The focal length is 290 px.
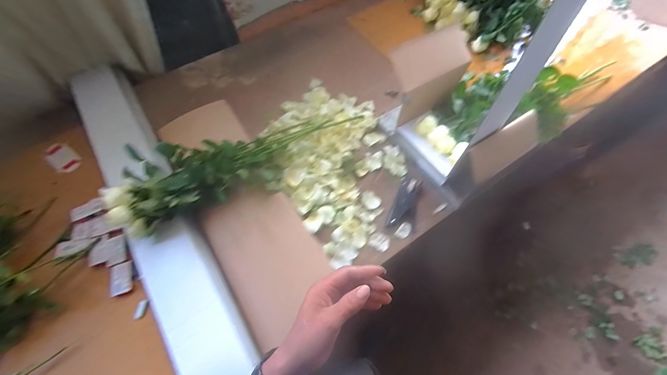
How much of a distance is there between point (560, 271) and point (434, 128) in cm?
113.6

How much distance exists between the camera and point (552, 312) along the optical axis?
1256 mm

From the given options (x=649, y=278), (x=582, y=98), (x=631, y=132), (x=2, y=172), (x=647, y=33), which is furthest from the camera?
(x=649, y=278)

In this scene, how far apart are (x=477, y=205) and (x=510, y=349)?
2.056 feet

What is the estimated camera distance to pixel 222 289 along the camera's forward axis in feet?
2.065

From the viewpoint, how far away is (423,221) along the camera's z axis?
714mm

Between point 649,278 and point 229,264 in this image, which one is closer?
point 229,264

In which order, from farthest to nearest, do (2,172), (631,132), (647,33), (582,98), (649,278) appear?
(649,278) > (631,132) > (647,33) > (582,98) > (2,172)

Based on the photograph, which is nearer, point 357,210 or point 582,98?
point 357,210

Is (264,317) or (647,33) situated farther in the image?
(647,33)

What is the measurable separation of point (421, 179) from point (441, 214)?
102 mm

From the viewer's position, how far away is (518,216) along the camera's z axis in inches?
54.92

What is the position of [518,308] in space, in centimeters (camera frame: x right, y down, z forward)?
(82.1, 53.8, 127.0)

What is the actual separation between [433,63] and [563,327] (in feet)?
4.250

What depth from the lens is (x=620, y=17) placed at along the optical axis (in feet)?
3.444

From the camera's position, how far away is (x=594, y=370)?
1166 mm

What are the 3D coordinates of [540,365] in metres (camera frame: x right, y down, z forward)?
(0.858, 0.738, 1.184)

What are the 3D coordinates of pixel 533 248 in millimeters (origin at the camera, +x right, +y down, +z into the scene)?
(966, 293, 1381)

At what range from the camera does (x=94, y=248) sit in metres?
0.659

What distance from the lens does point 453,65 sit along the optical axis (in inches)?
27.22

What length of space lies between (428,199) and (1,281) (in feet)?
3.032

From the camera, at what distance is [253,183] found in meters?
0.689

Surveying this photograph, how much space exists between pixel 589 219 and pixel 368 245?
4.719 feet
